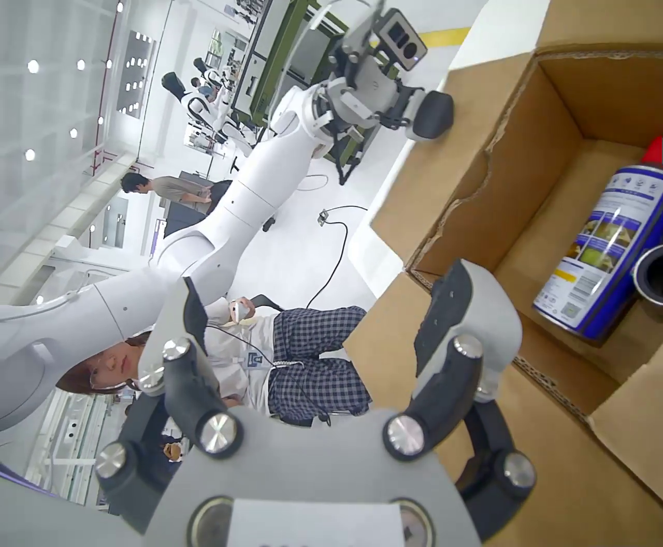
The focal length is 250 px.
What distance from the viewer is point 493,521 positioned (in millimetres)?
54

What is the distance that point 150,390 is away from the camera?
0.075m

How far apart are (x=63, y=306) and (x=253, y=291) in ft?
8.985

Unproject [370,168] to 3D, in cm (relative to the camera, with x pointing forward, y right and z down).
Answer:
(170.8, 33.4, -68.8)

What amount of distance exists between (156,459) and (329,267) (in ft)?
5.721

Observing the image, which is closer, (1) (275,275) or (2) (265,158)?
(2) (265,158)

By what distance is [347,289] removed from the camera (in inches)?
62.14

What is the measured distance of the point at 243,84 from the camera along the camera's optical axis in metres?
1.513

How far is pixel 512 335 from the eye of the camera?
0.247ft

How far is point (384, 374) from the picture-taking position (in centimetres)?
25.4

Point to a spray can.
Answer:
[601, 247]

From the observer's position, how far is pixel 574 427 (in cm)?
13.7

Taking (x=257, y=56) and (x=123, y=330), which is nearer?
(x=123, y=330)

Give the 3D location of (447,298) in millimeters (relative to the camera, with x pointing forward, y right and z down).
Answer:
(91, 47, 12)

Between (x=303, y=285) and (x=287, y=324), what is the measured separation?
3.647 ft

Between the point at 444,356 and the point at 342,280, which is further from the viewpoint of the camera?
the point at 342,280

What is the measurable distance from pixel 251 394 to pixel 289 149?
2.925 ft

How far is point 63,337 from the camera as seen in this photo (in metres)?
0.316
